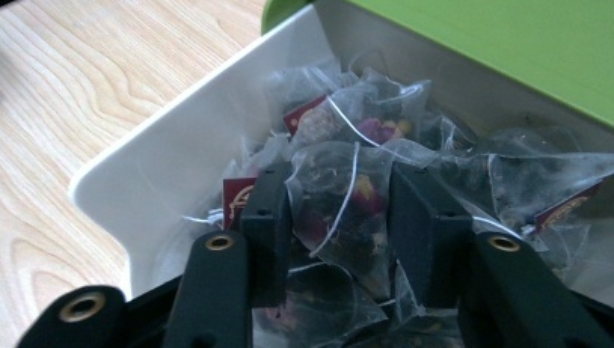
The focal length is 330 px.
1. Check: the point at (71, 271) nearer than 130 mm to camera?
no
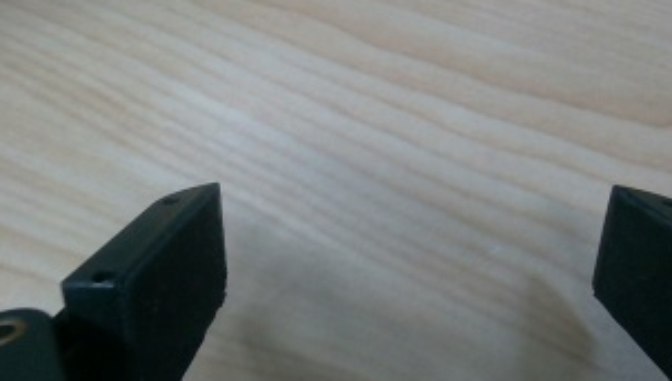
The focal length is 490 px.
2. Check: the point at (515, 181) nearer than 57 mm to camera?
no
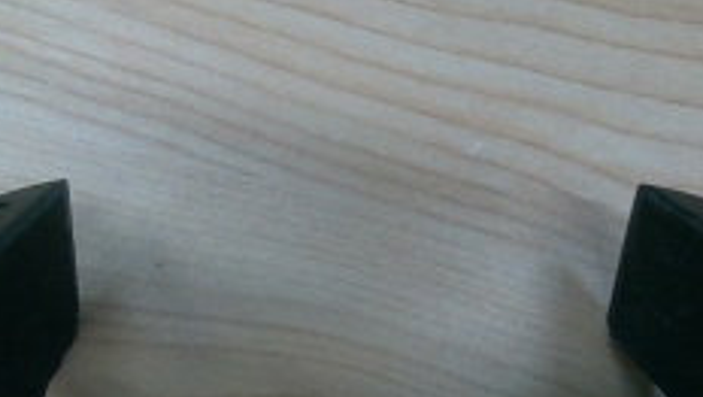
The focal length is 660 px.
3. Check: the point at (310, 28) nearer than 300 mm to camera?
yes
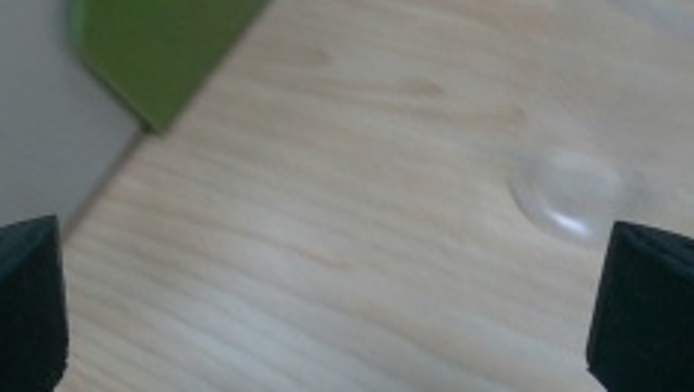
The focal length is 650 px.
4. Check: the point at (641, 166) nearer than 100 mm to camera?
no
